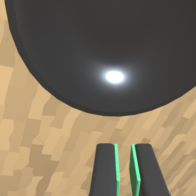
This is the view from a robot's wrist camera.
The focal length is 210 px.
Q1. Along the viewing direction, how far away is the bowl at <120, 49>? Measure in millimeters. Just the number.
A1. 127

Q2. What's the camera's distance to the point at <193, 52>? Measure in millimeters. Just the number.
A2. 121

Q3. What distance separates the point at <44, 141> from the camera? Measure in millimeters. Just the number.
A3. 160

Q4. Which sits in front relative to the camera, the point at <149, 56> or the point at <56, 23>?
A4. point at <56, 23>

Q5. How much distance lies between the point at <193, 52> and the bowl at <120, 49>, point to point? Measure in millimeters. Just the number.
A5. 41

Q6. Please report the distance between the lens and the point at <63, 98>. Measure in millimeters. Just the number.
A6. 103

Q7. What's the spatial distance between the point at <62, 189> and the point at <63, 98>? Measure in millimeters. Just the number.
A7. 129

